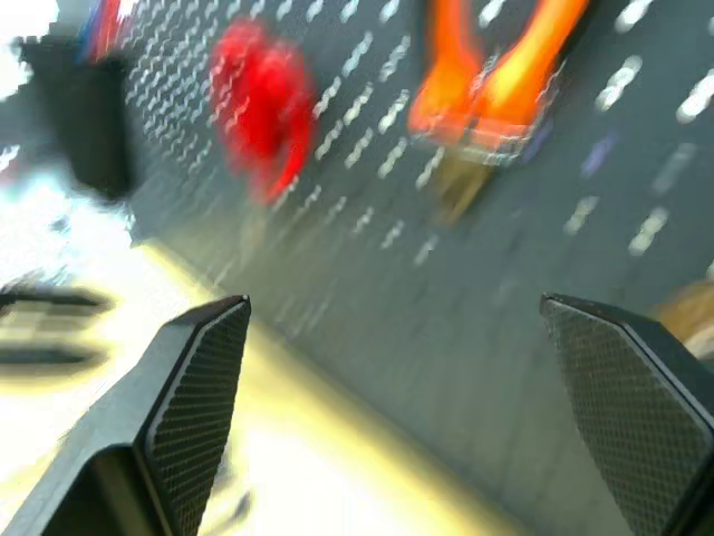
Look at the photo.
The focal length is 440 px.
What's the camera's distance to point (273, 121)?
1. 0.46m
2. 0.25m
2. 0.25m
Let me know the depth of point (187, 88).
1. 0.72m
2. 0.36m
2. 0.36m
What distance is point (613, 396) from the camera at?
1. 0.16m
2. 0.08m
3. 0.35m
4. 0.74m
2. 0.08m
